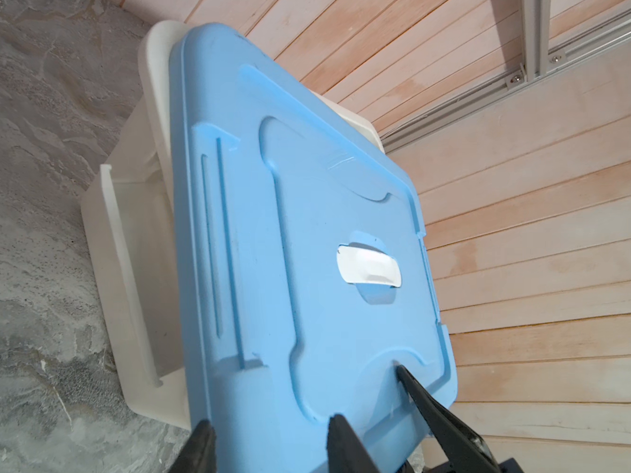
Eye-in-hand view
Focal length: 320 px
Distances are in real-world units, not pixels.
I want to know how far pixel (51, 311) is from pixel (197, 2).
Approximately 35.7 cm.
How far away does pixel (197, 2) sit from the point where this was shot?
Approximately 37.5 cm.
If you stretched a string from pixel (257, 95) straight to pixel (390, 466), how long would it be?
Approximately 22.1 cm.
